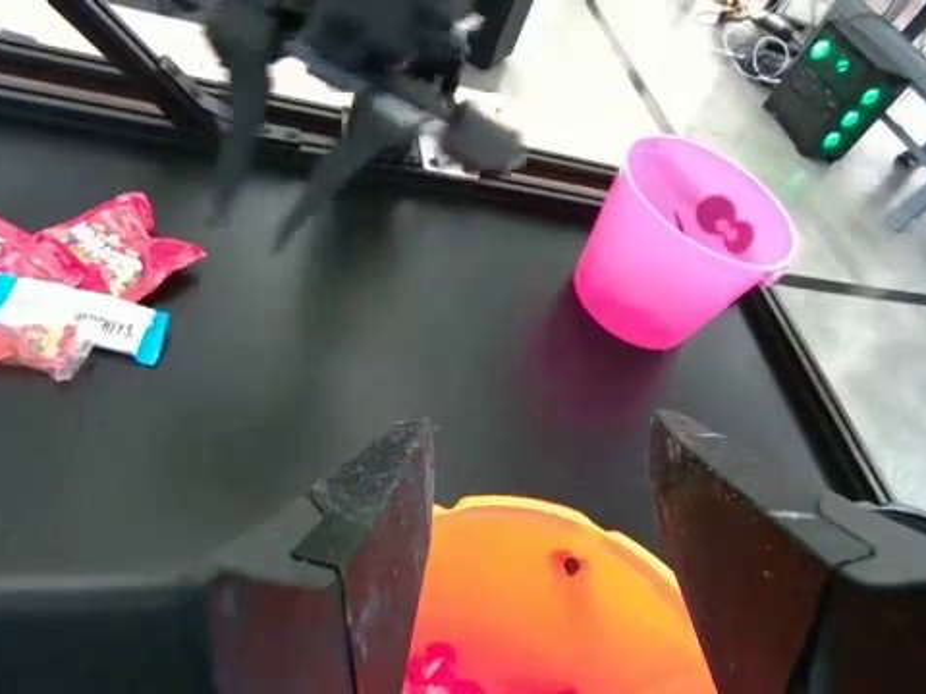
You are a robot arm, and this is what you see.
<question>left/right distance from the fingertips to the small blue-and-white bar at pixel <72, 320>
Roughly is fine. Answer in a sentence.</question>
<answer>The TCP must translate sideways to align with the small blue-and-white bar at pixel <72, 320>, by 23 centimeters to the left.</answer>
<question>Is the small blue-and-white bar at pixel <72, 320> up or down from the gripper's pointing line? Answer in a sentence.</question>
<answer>In the end effector's frame, pointing straight at the small blue-and-white bar at pixel <72, 320> requires the gripper to move down.</answer>
